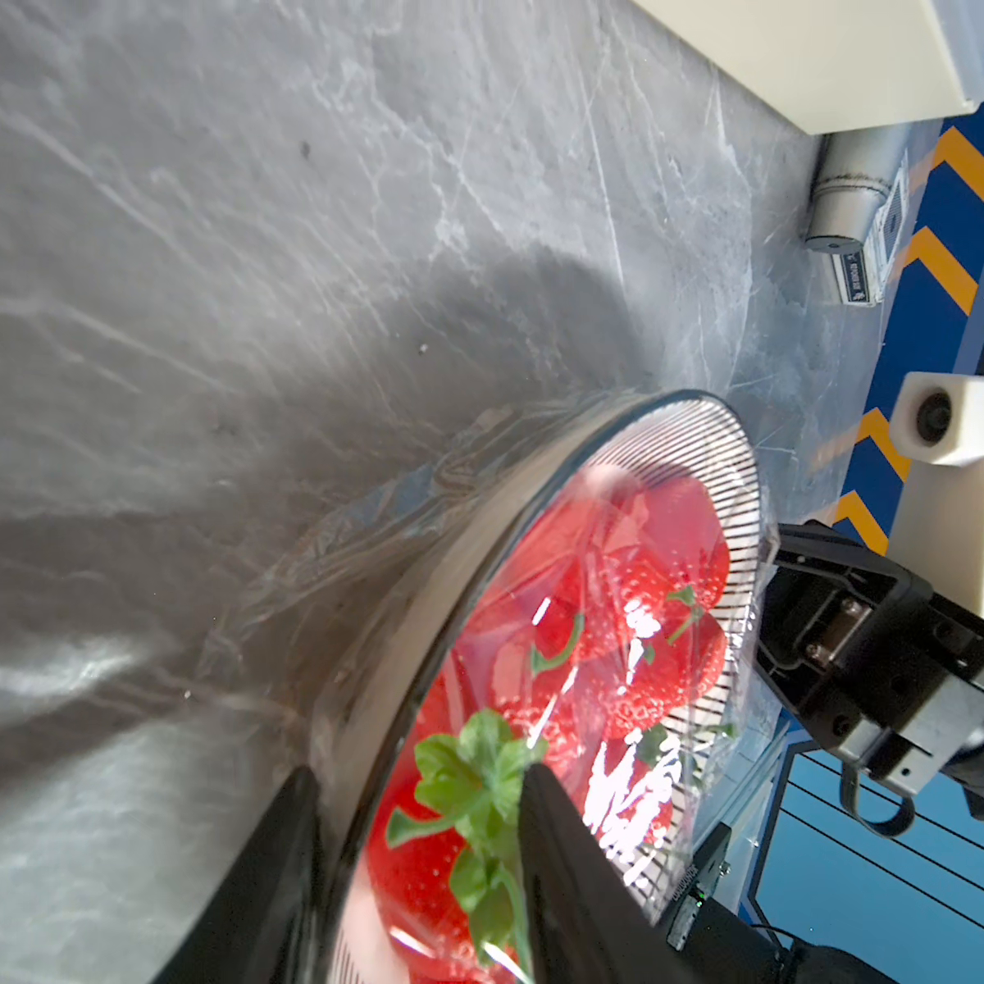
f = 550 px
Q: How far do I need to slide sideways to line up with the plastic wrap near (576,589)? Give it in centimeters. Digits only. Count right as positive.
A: +3.4
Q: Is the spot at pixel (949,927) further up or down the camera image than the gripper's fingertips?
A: down
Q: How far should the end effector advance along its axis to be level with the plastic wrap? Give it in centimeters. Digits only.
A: 3.8
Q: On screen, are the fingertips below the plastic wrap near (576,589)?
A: yes
